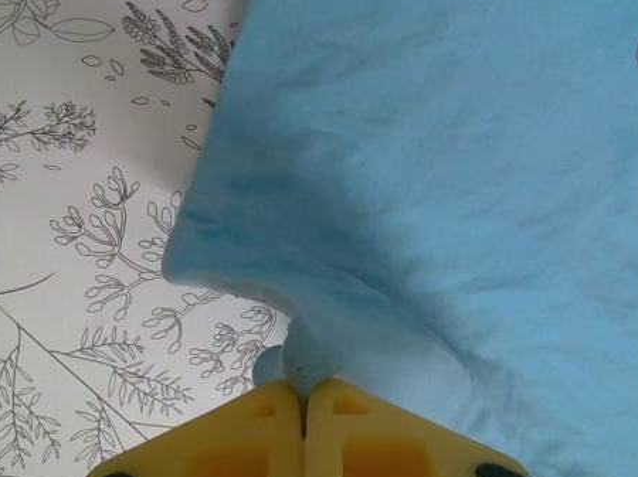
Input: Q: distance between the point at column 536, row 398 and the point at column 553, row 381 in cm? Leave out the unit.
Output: 1.1
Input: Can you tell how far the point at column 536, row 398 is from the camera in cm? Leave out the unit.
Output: 24.8
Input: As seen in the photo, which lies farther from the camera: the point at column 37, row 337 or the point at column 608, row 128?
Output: point at column 608, row 128
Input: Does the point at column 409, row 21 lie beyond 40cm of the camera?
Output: no
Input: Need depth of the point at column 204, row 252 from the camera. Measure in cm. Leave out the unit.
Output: 19.6
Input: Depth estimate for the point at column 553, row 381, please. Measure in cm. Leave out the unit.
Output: 24.9
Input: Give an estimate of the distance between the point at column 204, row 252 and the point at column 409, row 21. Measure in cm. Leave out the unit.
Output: 11.7
